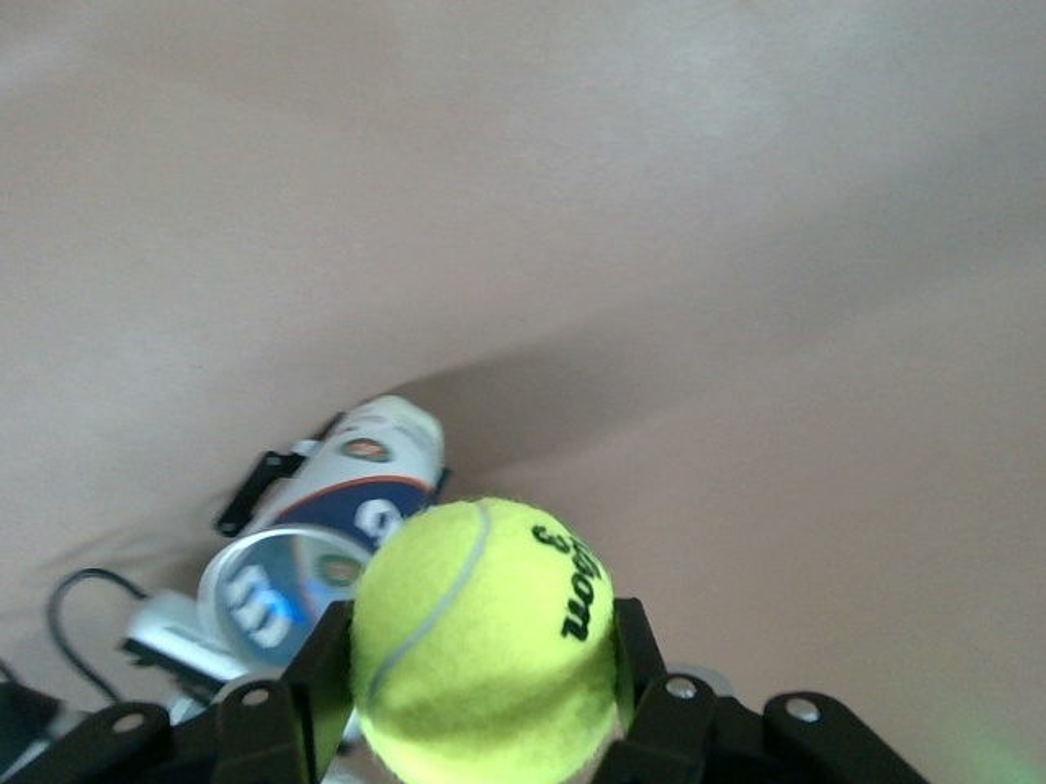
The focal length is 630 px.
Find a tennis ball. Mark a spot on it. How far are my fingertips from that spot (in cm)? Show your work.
Where the fingertips would meet: pixel (485, 624), depth ~ 16.4 cm
Tennis ball: pixel (484, 668), depth ~ 12.4 cm
Forward = object depth - fingertip depth = 12.4 - 16.4 = -4.0 cm
Right of the fingertips ~ 0.2 cm
Down from the fingertips ~ -0.6 cm
Straight-line distance = sqrt(forward**2 + right**2 + down**2) = sqrt((-4.0)**2 + 0.2**2 + (-0.6)**2) = 4.0 cm
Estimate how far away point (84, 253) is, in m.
0.408
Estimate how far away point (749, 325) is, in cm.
43.1
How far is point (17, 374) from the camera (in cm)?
42.5
